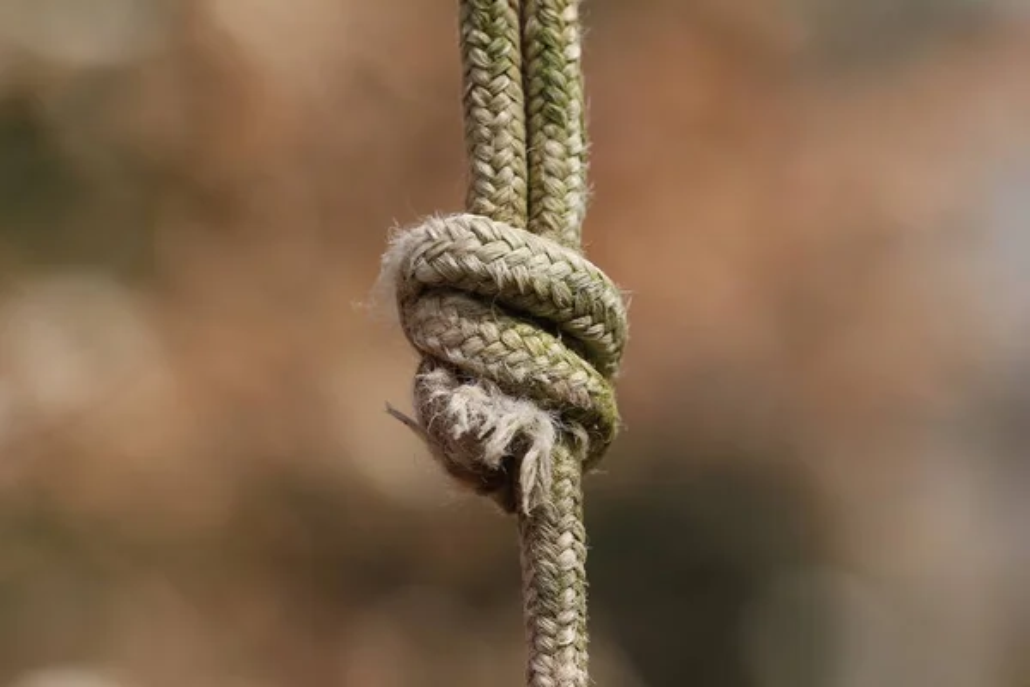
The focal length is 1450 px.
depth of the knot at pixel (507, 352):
18.4 centimetres
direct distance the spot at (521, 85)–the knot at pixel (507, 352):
3.6 centimetres
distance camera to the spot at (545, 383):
18.5 centimetres
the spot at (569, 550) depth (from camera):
18.7 centimetres
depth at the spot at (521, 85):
19.2 centimetres
